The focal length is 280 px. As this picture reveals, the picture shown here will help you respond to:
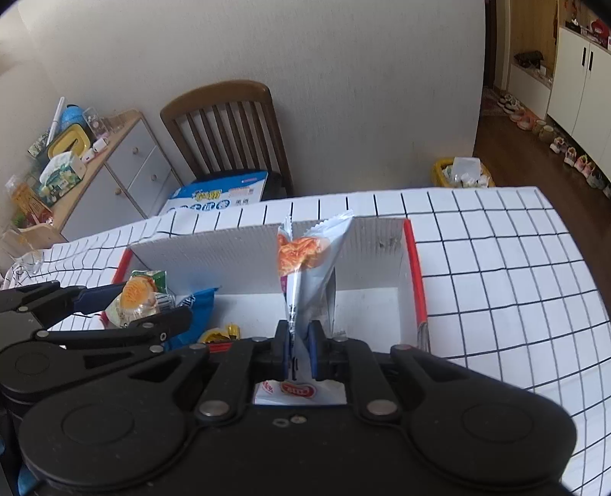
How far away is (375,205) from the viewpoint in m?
0.359

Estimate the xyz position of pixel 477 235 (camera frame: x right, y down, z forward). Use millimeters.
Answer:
(219, -31, 300)

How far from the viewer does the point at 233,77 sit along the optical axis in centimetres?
78.3

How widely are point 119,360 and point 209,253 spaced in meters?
0.169

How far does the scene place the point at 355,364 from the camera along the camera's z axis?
8.0cm

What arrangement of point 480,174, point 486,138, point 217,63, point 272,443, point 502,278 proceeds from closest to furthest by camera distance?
point 272,443, point 502,278, point 217,63, point 480,174, point 486,138

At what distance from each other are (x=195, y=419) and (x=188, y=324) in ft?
0.418

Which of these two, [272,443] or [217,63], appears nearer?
[272,443]

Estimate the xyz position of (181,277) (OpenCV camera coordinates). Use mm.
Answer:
(-133, 20, 301)

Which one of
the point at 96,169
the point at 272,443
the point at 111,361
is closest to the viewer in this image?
the point at 272,443

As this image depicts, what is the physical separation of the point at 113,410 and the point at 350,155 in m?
1.121

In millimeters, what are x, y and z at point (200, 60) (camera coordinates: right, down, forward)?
(-323, -655, 720)

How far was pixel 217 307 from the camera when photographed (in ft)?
1.046

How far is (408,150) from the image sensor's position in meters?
1.011

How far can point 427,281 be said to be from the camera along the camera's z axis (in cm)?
28.5

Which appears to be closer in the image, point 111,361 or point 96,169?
point 111,361

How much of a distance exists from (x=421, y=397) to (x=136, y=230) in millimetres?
499

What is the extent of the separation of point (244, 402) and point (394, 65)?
3.305 ft

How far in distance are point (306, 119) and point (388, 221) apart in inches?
33.68

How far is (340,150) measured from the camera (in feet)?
3.376

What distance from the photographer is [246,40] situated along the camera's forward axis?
0.678 meters

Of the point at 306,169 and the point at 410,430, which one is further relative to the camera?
the point at 306,169

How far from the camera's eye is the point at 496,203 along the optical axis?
320 mm
